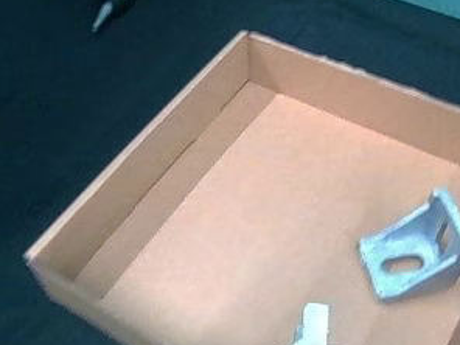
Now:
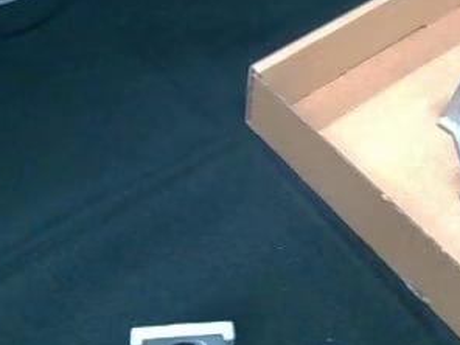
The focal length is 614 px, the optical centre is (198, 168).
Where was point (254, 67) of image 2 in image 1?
[27, 255]
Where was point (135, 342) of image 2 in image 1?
out of view
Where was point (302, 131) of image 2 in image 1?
[84, 304]
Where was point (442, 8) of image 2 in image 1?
[204, 120]
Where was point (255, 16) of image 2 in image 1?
[41, 179]
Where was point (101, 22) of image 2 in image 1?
out of view
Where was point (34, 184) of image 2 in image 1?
out of view
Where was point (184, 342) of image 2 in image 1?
out of view
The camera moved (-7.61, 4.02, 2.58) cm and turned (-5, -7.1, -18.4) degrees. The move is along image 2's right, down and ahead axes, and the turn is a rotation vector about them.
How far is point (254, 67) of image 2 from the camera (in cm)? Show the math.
Match in image 1: (27, 255)
Lens distortion: small
Corrected for the turn = (27, 255) rotated by (5, 7.1, 18.4) degrees = (97, 156)
Disparity in x = 97 - 254 = -157 px
Pixels from centre = 97 - 198 = -101 px
Depth = (focal length * move right - pixels from centre * move ahead) / disparity = (614 * (-7.61) - (-101) * 2.58) / (-157) = (-4672.54 - (-260.58)) / (-157) = -4411.96 / (-157) = 28.1 cm
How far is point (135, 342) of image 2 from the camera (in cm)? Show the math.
Match in image 1: out of view, so can't triangulate
Depth ~ 20.5 cm
